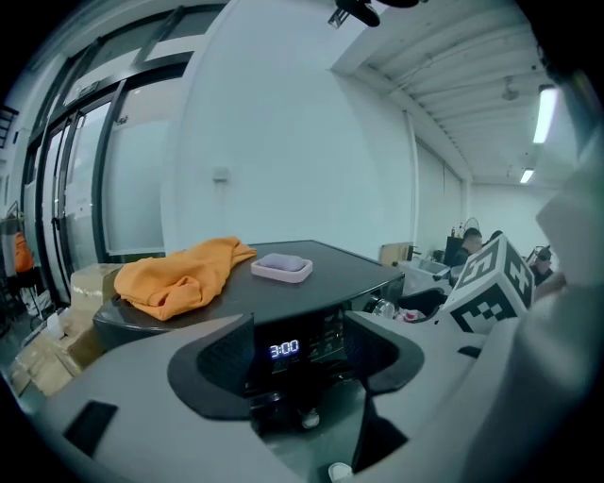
farther item, the surface at [191, 258] vs the lit display located at [284, 349] ... The surface at [191, 258].
the surface at [279, 127] to the lit display located at [284, 349] straight line ... 112.4 cm.
farther object (the surface at [379, 215] | the surface at [171, 247]) ... The surface at [379, 215].
more remote of the surface at [386, 223] and the surface at [279, 127] ... The surface at [386, 223].
